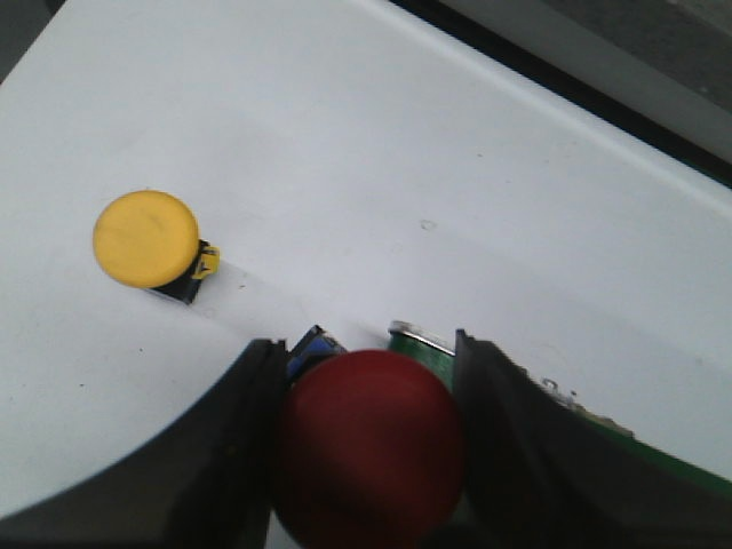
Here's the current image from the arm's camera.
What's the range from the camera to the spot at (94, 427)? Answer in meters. Approx. 0.26 m.
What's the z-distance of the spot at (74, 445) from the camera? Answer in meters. Approx. 0.26 m.
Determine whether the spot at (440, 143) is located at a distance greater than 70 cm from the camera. No.
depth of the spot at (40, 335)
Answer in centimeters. Approx. 26 cm.
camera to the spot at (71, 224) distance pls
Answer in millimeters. Approx. 278 mm.
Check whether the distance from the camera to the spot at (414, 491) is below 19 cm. Yes.
